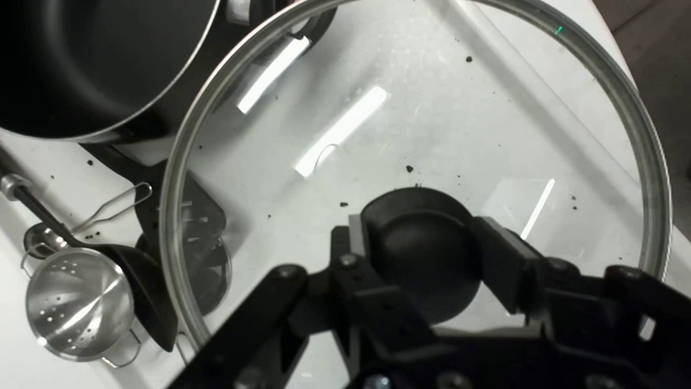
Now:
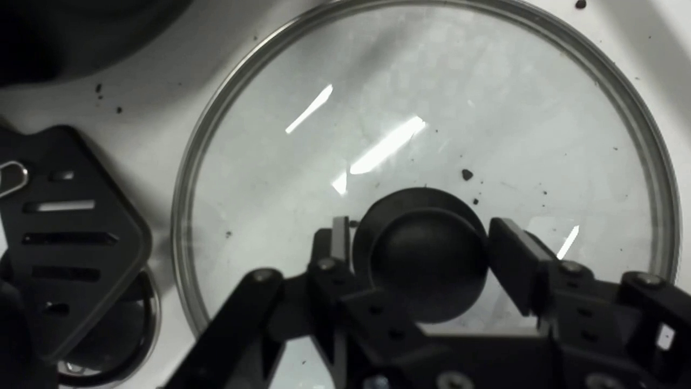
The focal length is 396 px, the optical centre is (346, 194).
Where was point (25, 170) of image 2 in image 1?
[150, 187]
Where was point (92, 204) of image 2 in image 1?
[190, 203]
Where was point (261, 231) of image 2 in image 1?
[288, 214]
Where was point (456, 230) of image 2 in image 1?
moved
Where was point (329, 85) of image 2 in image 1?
[323, 121]
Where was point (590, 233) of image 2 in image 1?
[494, 201]
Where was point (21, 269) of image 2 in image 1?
[152, 244]
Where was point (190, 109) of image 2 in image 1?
[242, 143]
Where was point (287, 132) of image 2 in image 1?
[300, 152]
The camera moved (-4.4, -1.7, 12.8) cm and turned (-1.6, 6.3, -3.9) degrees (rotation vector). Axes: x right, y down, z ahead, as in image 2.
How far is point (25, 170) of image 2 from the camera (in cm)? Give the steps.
In image 1: (150, 187)
Lens distortion: small
With the camera's turn undone = (150, 187) rotated by (1.6, -6.3, 3.9) degrees = (94, 159)
Parallax in x = 94 − 25 = 69 px
Pixels from centre = 94 − 346 = -252 px
Depth = (focal length × move right − pixels from centre × move ahead) ÷ parallax = (396 × (-4.4) − (-252) × 12.8) ÷ 69 = (-1742.4 − (-3225.6)) ÷ 69 = 1483.2 ÷ 69 = 21.5 cm
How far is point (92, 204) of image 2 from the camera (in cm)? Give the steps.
In image 1: (190, 203)
Lens distortion: small
With the camera's turn undone = (190, 203) rotated by (1.6, -6.3, 3.9) degrees = (137, 179)
Parallax in x = 137 − 92 = 45 px
Pixels from centre = 137 − 346 = -209 px
Depth = (focal length × move right − pixels from centre × move ahead) ÷ parallax = (396 × (-4.4) − (-209) × 12.8) ÷ 45 = (-1742.4 − (-2675.2)) ÷ 45 = 932.8 ÷ 45 = 20.7 cm
